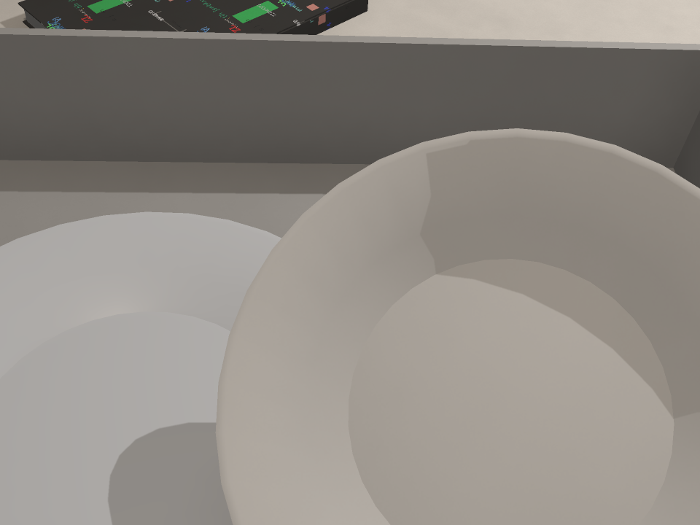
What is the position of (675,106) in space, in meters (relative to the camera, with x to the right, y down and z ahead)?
(0.160, -0.077, 0.406)

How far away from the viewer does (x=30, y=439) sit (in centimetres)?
30.4

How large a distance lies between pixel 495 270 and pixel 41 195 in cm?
22.8

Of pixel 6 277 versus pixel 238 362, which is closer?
pixel 238 362

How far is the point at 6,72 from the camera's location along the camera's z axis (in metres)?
0.371

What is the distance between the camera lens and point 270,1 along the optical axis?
50.3 centimetres

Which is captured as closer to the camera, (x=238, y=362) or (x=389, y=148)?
(x=238, y=362)

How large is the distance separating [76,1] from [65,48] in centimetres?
14.5

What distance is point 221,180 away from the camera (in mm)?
409

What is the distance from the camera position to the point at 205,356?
1.092ft

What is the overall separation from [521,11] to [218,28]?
7.84 inches

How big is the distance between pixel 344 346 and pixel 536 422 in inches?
2.72

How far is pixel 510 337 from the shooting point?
0.280 metres

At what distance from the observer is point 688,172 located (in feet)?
1.375

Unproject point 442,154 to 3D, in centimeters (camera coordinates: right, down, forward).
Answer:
(3.2, -3.7, 28.4)

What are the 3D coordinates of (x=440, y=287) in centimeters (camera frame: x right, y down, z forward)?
(3.2, 0.9, 28.9)

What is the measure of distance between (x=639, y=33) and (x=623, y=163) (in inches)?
11.67

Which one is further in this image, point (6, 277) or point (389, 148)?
point (389, 148)

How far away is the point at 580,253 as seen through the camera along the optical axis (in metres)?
0.282

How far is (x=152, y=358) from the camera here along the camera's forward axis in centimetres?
33.1

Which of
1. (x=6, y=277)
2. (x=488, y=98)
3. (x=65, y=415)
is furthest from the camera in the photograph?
(x=488, y=98)

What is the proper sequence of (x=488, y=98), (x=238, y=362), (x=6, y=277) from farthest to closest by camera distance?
(x=488, y=98)
(x=6, y=277)
(x=238, y=362)

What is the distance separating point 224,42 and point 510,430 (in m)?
0.210
